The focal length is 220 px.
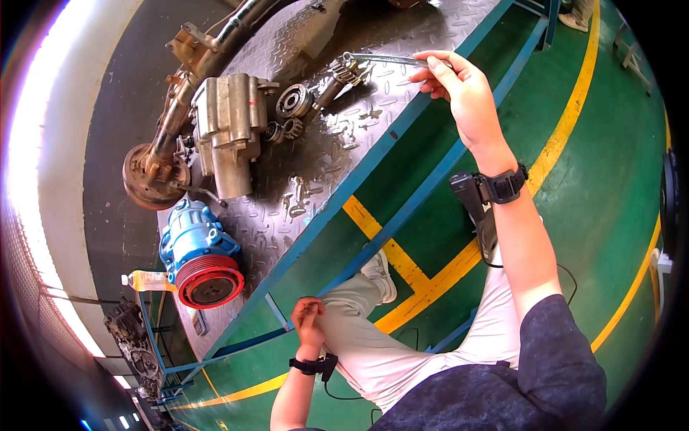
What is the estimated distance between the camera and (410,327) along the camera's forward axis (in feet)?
2.76

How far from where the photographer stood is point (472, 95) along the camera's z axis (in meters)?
0.18

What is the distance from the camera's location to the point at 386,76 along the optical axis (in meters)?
0.28

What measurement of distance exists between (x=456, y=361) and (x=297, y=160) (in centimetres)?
56.6

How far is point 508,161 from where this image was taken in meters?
0.19

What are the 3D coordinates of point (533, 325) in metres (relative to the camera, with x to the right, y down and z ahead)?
(0.244, 0.154, 0.167)

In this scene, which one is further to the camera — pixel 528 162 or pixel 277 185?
pixel 528 162

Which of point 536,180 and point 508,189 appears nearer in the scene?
point 508,189

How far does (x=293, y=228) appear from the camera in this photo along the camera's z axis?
0.32m

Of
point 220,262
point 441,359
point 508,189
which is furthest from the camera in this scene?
point 441,359

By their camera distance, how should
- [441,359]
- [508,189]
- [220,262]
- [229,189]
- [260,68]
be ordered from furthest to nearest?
[260,68], [441,359], [229,189], [220,262], [508,189]

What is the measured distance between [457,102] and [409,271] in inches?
32.61

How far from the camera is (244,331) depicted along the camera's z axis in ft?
4.92

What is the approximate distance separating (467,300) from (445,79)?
2.740 feet

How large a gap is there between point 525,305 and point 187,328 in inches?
34.62

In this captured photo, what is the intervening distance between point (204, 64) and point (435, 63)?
0.46 m

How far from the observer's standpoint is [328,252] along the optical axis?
1.14 meters

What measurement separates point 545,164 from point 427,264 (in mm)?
717

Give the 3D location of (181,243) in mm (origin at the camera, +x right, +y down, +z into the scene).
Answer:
(-293, 70, 319)

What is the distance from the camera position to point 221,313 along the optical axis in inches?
15.76

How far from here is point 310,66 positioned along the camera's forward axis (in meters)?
0.38

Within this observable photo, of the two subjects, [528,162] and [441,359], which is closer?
[441,359]

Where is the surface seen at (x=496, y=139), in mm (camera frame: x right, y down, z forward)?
(164, -69, 185)
